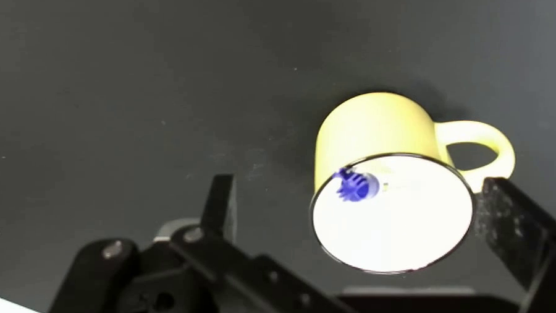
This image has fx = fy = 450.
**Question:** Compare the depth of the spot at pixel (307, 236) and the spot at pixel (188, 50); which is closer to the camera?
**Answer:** spot at pixel (188, 50)

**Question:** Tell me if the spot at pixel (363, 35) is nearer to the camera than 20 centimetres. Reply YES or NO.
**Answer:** NO

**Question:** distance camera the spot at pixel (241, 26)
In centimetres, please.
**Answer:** 30

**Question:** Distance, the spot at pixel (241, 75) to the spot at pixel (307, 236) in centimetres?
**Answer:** 16

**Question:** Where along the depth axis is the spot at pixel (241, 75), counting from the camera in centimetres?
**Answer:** 32

